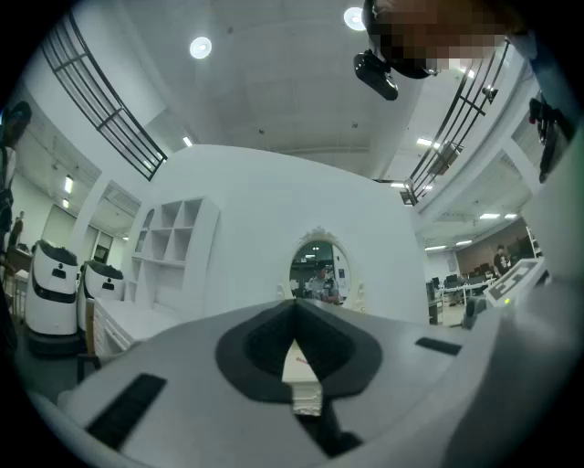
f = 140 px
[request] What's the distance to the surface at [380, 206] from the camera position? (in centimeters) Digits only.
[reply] 115.3
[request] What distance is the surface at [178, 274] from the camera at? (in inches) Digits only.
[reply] 42.4
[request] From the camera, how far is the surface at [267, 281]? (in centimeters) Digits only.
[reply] 100.7
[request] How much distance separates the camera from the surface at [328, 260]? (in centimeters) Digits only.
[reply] 101.6
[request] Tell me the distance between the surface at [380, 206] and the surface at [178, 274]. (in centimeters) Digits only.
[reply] 205.4
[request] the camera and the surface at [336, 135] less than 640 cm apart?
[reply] Yes.
